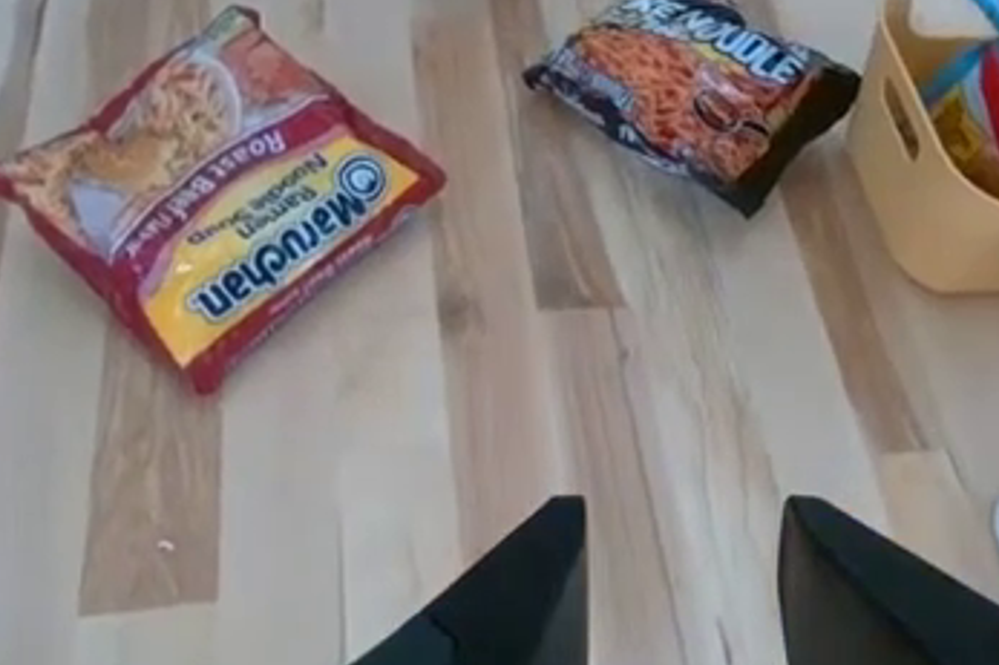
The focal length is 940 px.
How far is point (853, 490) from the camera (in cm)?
39.6
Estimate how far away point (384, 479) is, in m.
0.367
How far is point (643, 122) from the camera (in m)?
0.438
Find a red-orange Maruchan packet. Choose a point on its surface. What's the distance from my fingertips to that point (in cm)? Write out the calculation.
Where the fingertips would meet: pixel (687, 539), depth ≈ 10.9 cm
Red-orange Maruchan packet: pixel (225, 185), depth ≈ 37.8 cm
Forward = object depth - fingertip depth = 37.8 - 10.9 = 26.9 cm
Right of the fingertips ≈ -16.1 cm
Down from the fingertips ≈ -9.7 cm
Distance = sqrt(forward^2 + right^2 + down^2) = sqrt(26.9^2 + (-16.1)^2 + (-9.7)^2) = 32.8 cm
